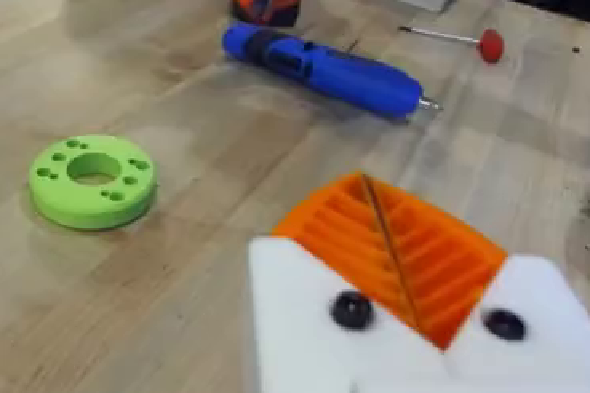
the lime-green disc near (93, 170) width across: 9 centimeters
